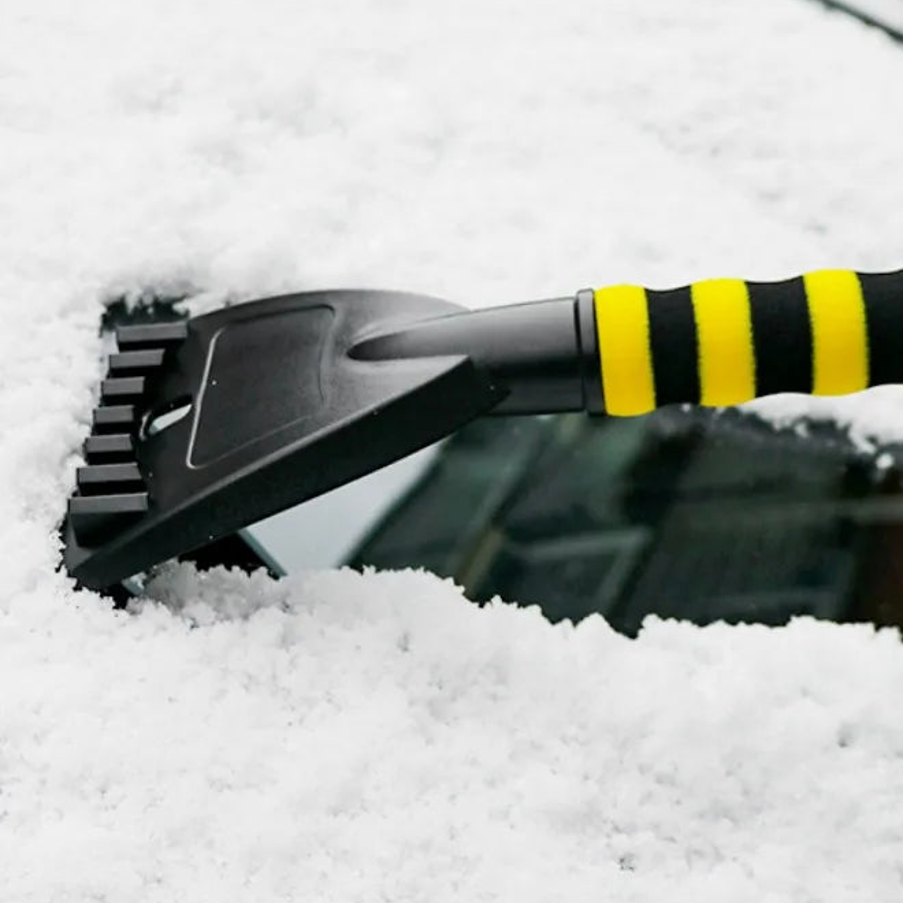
distance from camera to the black plastic scraper head - 0.514 m
